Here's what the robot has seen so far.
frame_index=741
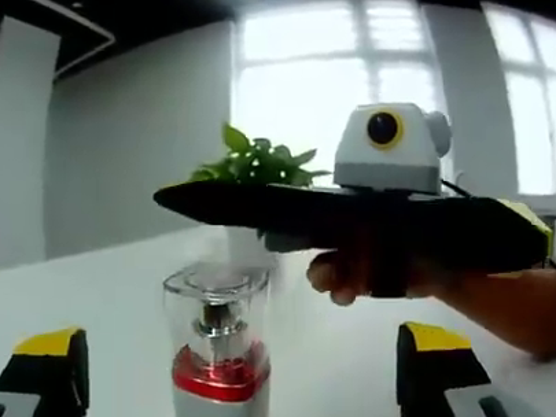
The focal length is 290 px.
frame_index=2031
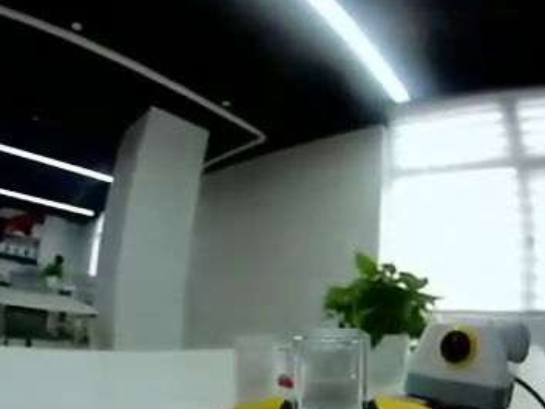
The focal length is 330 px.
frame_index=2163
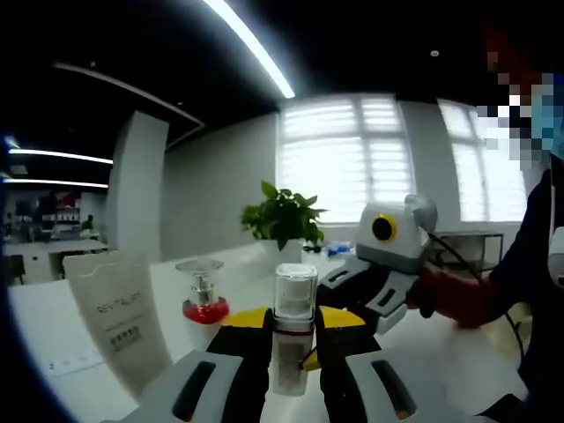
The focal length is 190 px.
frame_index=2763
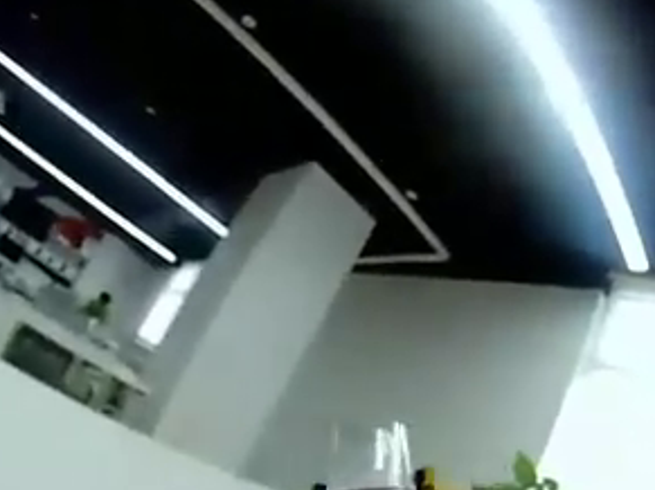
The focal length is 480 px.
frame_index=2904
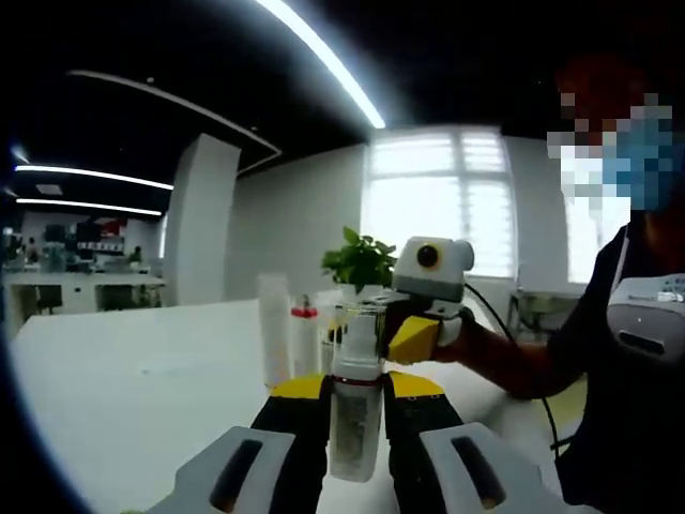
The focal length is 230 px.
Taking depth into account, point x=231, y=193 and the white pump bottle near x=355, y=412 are 312 cm apart.
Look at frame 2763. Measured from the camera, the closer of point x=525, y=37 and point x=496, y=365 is point x=525, y=37.
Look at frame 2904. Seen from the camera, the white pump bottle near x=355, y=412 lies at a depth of 10 cm.
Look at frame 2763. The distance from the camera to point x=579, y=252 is 289 cm.
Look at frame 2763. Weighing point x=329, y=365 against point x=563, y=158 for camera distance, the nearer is point x=563, y=158.
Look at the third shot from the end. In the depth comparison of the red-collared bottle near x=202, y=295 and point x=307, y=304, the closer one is point x=307, y=304.
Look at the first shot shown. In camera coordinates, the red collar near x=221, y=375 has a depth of 10 cm.
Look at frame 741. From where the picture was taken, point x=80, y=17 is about 176 cm away.
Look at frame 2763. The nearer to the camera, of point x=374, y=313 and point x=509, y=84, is point x=509, y=84.
